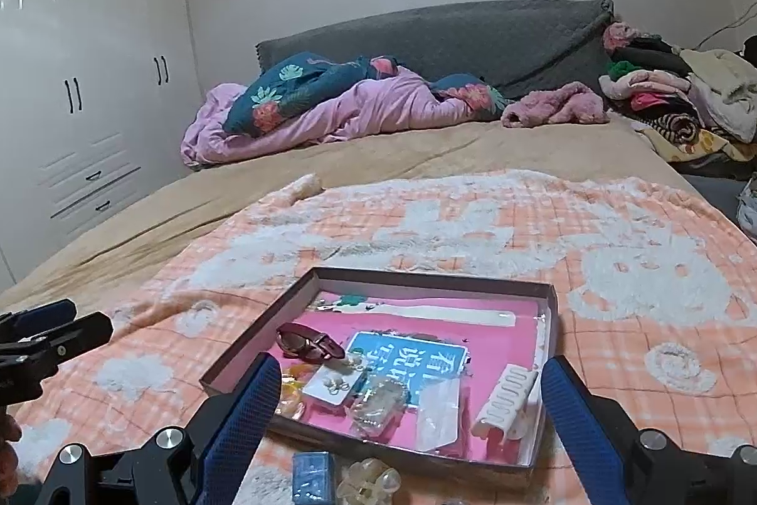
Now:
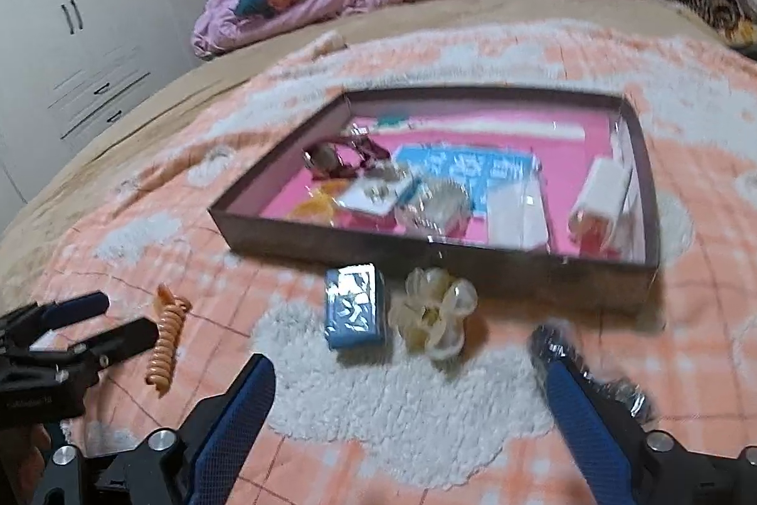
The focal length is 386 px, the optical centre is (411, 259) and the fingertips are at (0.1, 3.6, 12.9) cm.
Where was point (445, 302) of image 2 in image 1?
[376, 484]
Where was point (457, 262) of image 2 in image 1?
[388, 454]
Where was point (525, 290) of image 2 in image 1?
[440, 473]
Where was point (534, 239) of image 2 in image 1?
[447, 438]
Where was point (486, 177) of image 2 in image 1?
[423, 369]
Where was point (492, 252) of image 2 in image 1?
[412, 453]
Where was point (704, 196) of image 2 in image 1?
[610, 379]
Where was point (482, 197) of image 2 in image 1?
[417, 390]
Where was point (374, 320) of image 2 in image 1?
[327, 491]
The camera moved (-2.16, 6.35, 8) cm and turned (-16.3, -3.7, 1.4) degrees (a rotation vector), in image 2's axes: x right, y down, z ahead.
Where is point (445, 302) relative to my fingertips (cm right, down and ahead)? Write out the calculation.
Match in image 1: (376, 484)
Lens distortion: too large to triangulate
Estimated depth ≈ 19.0 cm
Right of the camera = (x − centre x) × depth / focal length = (445 − 411) × 19.0 / 386 = 1.7 cm
Down from the camera = (y − centre y) × depth / focal length = (302 − 259) × 19.0 / 386 = 2.1 cm
Offset = (right, down, depth) − fingertips = (1.7, 2.1, 19.0) − (0.1, 3.6, 12.9) = (1.6, -1.5, 6.1) cm
If I closed now, would that point be between the fingertips? no
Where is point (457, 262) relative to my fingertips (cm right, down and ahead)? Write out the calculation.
Match in image 1: (388, 454)
Lens distortion: too large to triangulate
Estimated depth ≈ 20.0 cm
Right of the camera = (x − centre x) × depth / focal length = (457 − 411) × 20.0 / 386 = 2.4 cm
Down from the camera = (y − centre y) × depth / focal length = (262 − 259) × 20.0 / 386 = 0.2 cm
Offset = (right, down, depth) − fingertips = (2.4, 0.2, 20.0) − (0.1, 3.6, 12.9) = (2.3, -3.4, 7.1) cm
If I closed now, would that point be between the fingertips? no
